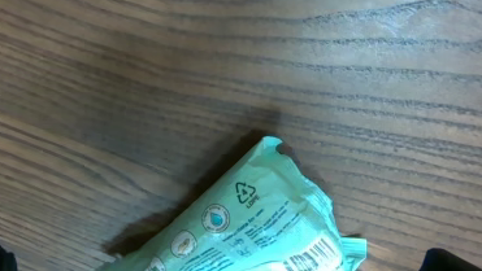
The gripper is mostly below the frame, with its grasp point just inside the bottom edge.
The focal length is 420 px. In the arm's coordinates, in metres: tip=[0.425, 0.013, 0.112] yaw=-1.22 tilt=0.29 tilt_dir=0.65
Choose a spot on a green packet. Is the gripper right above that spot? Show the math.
Green packet: pixel (251, 252)
Spot straight below the gripper: (231, 144)
Gap right in the image: about 0.012 m
Gap up in the image: about -0.044 m
Image right, in the arm's axes = (cos(yaw), sin(yaw)) = (cos(-1.22), sin(-1.22)) = (0.344, -0.939)
Image up, in the arm's axes = (-sin(yaw), cos(yaw)) = (0.939, 0.344)
Move = gap right * image right + gap up * image up = 0.012 * (0.344, -0.939) + (-0.044) * (0.939, 0.344) = (-0.037, -0.026) m
New position = tip + move = (0.425, 0.013) + (-0.037, -0.026) = (0.388, -0.013) m
Length of the move = sqrt((-0.037)^2 + (-0.026)^2) = 0.045 m
Lined up (within 0.02 m)? 0.045 >= 0.02, so no
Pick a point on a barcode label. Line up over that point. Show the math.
Barcode label: pixel (317, 261)
Spot straight below the gripper: (231, 144)
Gap right in the image: about 0.043 m
Gap up in the image: about -0.050 m
Image right, in the arm's axes = (cos(yaw), sin(yaw)) = (cos(-1.22), sin(-1.22)) = (0.344, -0.939)
Image up, in the arm's axes = (-sin(yaw), cos(yaw)) = (0.939, 0.344)
Move = gap right * image right + gap up * image up = 0.043 * (0.344, -0.939) + (-0.050) * (0.939, 0.344) = (-0.032, -0.058) m
New position = tip + move = (0.425, 0.013) + (-0.032, -0.058) = (0.393, -0.045) m
Length of the move = sqrt((-0.032)^2 + (-0.058)^2) = 0.066 m
Lined up before the move (within 0.02 m)? 0.066 >= 0.02, so no
